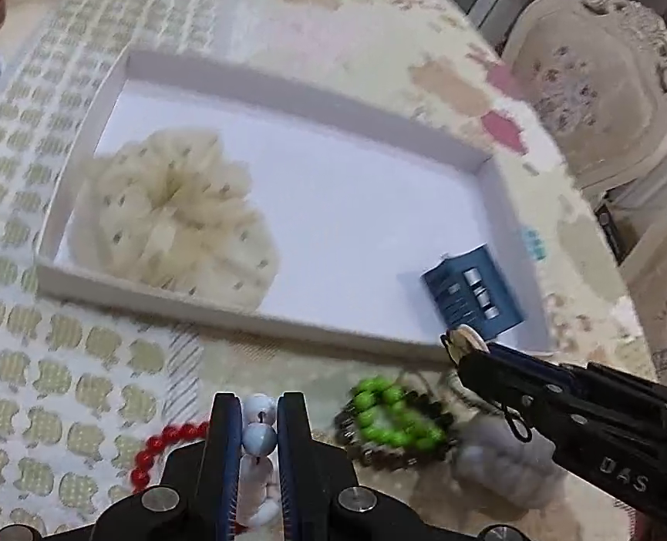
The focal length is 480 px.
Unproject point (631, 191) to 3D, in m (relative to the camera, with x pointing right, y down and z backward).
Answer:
(1.227, -0.323, -1.645)

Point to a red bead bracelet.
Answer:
[165, 451]

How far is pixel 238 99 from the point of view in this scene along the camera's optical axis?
1.191 feet

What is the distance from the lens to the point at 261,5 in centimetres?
48.9

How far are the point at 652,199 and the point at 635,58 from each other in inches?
42.65

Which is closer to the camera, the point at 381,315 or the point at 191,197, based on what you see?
the point at 191,197

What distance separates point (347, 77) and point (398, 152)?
113 mm

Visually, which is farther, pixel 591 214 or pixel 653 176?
pixel 653 176

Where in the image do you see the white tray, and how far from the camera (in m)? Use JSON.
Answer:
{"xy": [238, 92], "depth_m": 0.359}

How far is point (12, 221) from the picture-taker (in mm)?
234

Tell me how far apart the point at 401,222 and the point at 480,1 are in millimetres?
2228

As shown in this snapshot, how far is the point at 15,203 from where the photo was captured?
0.240m

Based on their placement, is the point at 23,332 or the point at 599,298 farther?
the point at 599,298

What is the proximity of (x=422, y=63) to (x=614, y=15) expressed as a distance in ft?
2.048

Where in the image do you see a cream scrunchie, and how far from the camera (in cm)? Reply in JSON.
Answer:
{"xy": [176, 216], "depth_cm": 25.3}

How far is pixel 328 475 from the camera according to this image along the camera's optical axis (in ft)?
0.282

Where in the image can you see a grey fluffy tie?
(500, 470)

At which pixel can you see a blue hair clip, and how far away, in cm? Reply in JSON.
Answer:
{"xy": [473, 293], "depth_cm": 33.3}

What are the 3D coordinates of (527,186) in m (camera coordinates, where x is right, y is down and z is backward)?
(0.221, -0.094, -0.498)

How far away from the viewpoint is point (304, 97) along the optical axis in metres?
0.371

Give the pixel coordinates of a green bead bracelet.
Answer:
[389, 416]

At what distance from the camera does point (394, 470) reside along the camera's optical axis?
0.256 metres

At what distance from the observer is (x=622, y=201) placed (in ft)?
5.431
